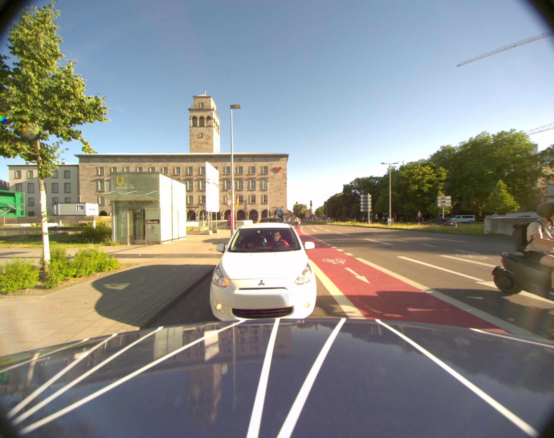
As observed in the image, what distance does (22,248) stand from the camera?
10.6m

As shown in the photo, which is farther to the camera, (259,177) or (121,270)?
(259,177)

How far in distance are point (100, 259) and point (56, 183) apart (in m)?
81.2

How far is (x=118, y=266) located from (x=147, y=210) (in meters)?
6.04

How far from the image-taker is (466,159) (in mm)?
56572

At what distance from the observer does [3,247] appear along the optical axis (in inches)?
414

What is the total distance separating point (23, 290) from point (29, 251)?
8.81 metres

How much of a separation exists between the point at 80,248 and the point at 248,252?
11.9 metres

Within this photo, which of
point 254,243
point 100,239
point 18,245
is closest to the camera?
point 254,243

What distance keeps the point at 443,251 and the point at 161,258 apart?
12289 millimetres

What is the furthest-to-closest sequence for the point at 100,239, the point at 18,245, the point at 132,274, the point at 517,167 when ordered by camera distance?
the point at 517,167, the point at 100,239, the point at 18,245, the point at 132,274

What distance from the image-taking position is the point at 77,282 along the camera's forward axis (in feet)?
15.8

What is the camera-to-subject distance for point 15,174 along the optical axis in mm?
57995

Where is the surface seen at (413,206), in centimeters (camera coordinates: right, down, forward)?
(3524, -369, 5068)

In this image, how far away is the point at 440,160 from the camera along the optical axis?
205ft

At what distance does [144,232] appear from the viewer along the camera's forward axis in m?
11.3

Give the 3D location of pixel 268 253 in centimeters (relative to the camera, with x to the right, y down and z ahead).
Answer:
(-22, 75, 448)

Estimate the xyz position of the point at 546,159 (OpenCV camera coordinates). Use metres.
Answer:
(67.44, -15.56, 48.82)

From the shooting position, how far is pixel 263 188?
2199 inches

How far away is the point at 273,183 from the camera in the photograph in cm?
5597

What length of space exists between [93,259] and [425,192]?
70.6m

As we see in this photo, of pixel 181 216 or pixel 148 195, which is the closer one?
pixel 148 195
